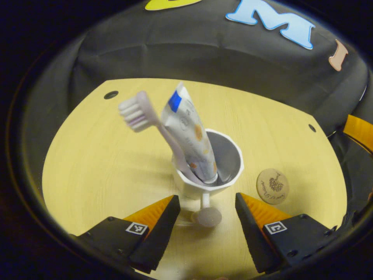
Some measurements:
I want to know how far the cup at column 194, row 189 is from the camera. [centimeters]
~13 cm

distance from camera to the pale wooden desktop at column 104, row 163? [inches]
~9 in

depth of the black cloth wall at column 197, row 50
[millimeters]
~346 mm

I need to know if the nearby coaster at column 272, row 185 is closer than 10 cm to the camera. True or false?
false

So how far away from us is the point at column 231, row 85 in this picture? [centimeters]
~45 cm

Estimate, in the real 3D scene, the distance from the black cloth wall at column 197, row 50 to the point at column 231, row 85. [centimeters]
~22 cm

